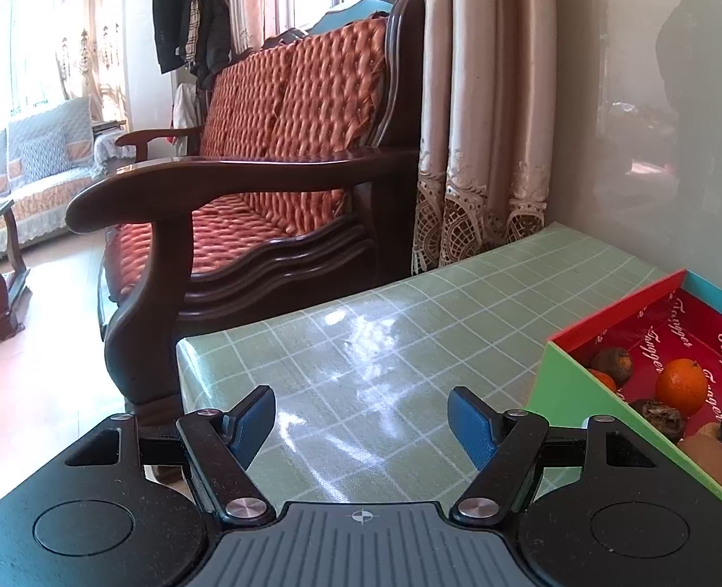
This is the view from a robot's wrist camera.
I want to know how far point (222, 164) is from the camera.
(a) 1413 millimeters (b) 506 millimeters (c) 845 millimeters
b
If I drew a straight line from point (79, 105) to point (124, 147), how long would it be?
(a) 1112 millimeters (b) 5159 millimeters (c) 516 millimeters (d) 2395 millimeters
a
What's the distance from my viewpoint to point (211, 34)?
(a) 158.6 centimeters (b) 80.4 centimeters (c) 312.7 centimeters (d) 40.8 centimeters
a
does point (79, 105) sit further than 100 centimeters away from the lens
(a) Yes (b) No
a
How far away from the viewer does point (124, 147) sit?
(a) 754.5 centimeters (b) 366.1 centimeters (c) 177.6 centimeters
c
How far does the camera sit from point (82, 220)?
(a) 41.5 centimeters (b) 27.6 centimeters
a
